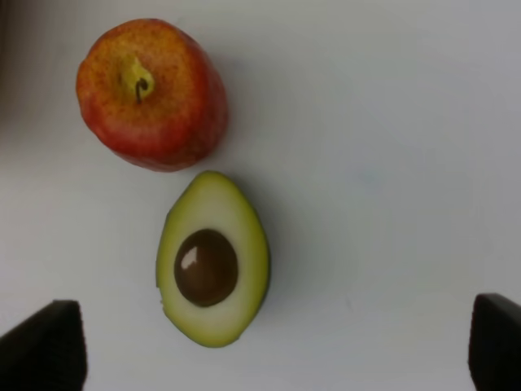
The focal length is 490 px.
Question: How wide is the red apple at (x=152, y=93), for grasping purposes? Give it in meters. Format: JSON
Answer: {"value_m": 0.083}

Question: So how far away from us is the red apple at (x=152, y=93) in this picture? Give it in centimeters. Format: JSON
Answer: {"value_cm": 24.7}

